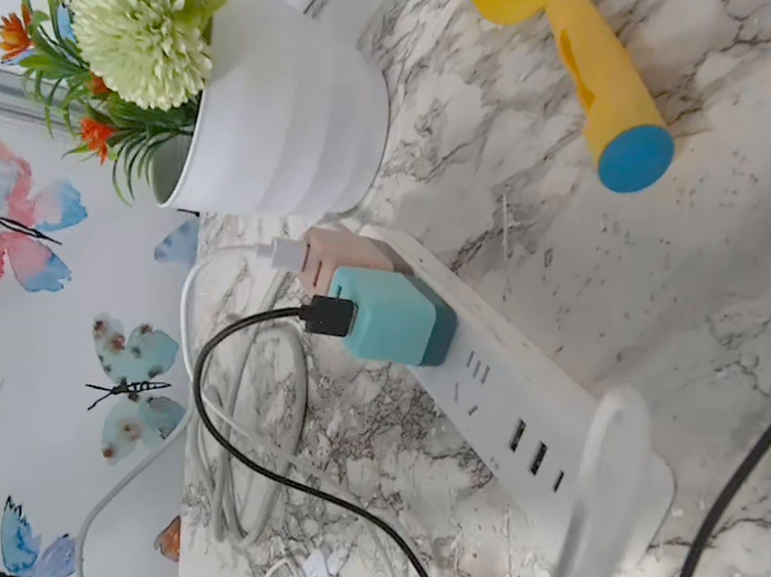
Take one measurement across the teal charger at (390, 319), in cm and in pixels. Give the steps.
Physical size: about 3.6 cm
Edge pixels: (385, 360), (397, 272)
Apparent size = sqrt((397 - 385)^2 + (360 - 272)^2) = 89 px
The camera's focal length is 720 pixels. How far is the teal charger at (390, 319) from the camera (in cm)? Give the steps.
Distance = focal length * physical size / apparent size = 720 * 3.6 / 89 = 29.1 cm
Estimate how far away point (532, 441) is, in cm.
26.6
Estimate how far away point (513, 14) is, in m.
0.331
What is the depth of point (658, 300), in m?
0.255
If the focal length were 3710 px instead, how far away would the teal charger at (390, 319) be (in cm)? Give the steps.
Distance = focal length * physical size / apparent size = 3710 * 3.6 / 89 = 150.1 cm
